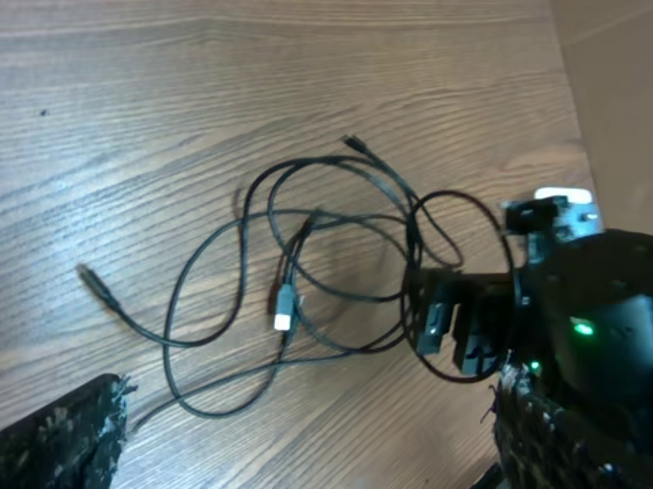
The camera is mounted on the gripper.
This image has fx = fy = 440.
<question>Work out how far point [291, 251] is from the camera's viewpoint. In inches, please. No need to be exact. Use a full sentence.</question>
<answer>The z-distance from the camera to point [291, 251] is 17in.</answer>
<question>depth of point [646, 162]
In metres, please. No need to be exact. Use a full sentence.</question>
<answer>The depth of point [646, 162] is 0.74m.</answer>
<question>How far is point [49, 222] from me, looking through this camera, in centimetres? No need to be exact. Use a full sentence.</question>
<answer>From the lens, point [49, 222] is about 32cm away.</answer>
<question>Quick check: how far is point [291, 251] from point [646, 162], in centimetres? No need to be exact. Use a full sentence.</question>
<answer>Point [291, 251] and point [646, 162] sit about 66cm from each other.</answer>
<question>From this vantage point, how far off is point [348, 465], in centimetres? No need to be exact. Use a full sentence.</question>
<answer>The distance between the lens and point [348, 465] is 45cm.</answer>
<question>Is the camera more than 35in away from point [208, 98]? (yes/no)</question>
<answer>No.</answer>
